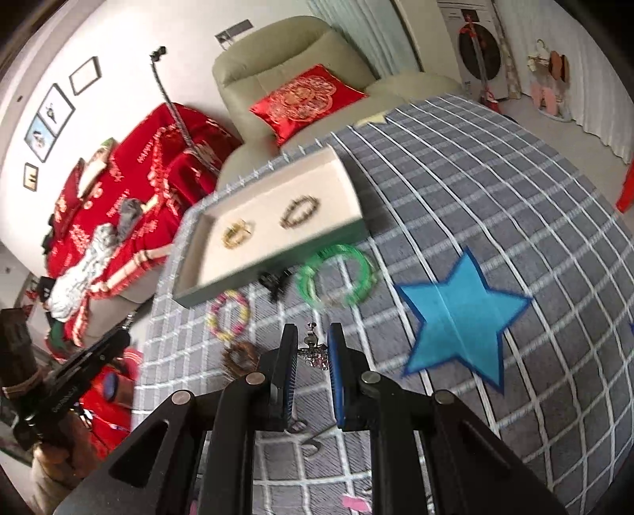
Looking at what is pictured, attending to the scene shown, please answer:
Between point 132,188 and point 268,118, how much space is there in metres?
1.139

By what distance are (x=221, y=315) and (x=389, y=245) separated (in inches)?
8.88

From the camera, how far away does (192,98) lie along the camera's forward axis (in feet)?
4.105

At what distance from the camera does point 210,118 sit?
1286 mm

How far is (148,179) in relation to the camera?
1.315m

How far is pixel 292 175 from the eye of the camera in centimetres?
41.3

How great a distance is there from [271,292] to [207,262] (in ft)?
0.578

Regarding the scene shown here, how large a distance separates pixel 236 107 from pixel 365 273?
1262 mm

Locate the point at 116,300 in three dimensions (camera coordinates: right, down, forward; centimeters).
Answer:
(-128.4, 20.0, 122.9)

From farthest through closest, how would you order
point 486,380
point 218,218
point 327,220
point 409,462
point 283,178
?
1. point 218,218
2. point 283,178
3. point 327,220
4. point 486,380
5. point 409,462

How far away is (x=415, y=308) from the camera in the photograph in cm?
20.0

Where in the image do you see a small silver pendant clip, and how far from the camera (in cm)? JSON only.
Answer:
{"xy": [314, 352], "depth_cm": 12.8}

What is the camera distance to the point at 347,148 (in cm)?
40.9

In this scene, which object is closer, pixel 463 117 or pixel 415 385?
pixel 415 385

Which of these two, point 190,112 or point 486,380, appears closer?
point 486,380

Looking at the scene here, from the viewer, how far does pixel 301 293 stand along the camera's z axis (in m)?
0.262

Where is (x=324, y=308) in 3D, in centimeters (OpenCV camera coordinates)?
(1.4, 3.7, 24.2)

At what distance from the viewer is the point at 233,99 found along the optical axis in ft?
3.333
